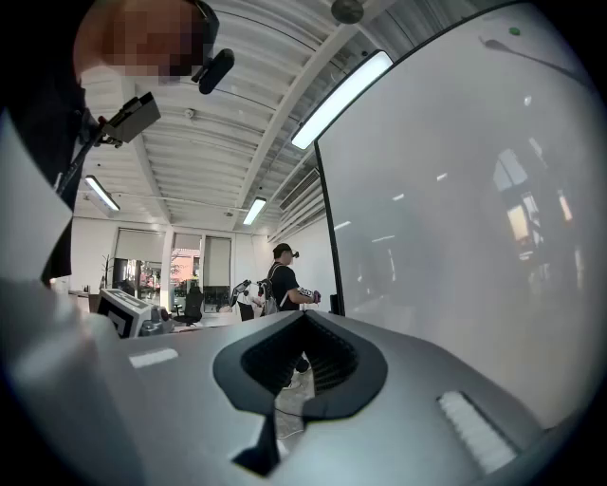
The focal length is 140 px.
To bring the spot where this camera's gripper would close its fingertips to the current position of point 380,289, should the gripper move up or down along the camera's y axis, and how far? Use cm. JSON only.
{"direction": "down", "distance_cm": 5.1}

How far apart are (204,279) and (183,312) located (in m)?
1.020

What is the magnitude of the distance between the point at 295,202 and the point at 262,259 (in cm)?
199.8

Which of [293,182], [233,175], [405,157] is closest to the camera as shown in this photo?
[405,157]

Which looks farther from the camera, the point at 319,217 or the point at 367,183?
the point at 319,217

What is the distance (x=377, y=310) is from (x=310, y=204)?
265.3 cm

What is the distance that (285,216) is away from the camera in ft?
11.325

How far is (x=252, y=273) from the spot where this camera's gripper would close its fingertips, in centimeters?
401.5

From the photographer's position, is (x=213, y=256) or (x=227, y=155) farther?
(x=213, y=256)

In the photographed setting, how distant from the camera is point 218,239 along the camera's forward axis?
3.634 m

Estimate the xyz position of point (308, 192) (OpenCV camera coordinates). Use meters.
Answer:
(0.073, -0.890, 2.535)

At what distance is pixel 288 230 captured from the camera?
11.705ft

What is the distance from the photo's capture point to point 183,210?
2687mm

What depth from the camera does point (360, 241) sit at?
12.85 inches

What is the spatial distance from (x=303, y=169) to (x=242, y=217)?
201.0 cm

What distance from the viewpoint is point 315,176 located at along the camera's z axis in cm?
208.7

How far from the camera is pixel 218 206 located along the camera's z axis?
266.8 centimetres

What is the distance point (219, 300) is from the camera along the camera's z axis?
132.34 inches

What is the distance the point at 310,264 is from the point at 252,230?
6.391ft

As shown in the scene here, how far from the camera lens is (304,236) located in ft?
11.472

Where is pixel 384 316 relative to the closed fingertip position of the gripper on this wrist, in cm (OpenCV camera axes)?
(17.5, 10.6, 15.1)

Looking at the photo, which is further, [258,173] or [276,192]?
[276,192]

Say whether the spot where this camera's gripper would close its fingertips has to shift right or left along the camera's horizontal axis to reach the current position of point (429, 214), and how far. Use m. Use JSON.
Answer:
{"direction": "right", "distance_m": 0.228}

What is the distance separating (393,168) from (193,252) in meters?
4.403

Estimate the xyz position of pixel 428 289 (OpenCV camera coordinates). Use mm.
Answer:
(216, 86, 198)

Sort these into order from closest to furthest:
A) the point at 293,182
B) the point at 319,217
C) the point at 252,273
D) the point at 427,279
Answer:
the point at 427,279 → the point at 293,182 → the point at 319,217 → the point at 252,273

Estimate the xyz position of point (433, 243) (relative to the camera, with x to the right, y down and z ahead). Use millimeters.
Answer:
(223, 4, 198)
